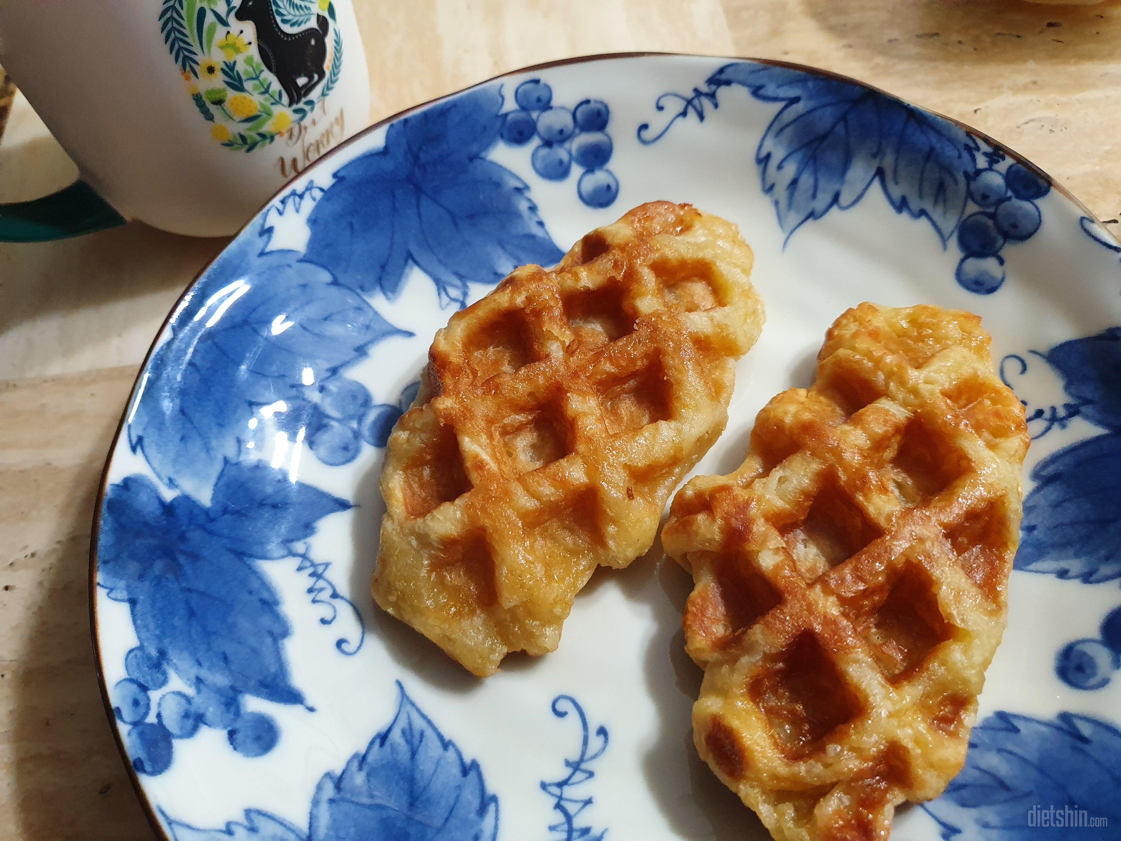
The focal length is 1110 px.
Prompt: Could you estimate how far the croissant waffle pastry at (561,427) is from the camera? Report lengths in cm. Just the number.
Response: 24.1

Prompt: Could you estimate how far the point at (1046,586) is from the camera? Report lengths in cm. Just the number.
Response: 23.4

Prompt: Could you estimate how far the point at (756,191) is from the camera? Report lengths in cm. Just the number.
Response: 29.1

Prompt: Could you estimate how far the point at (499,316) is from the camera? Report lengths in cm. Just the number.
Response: 25.3

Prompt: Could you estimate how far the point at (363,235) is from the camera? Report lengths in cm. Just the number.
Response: 28.3

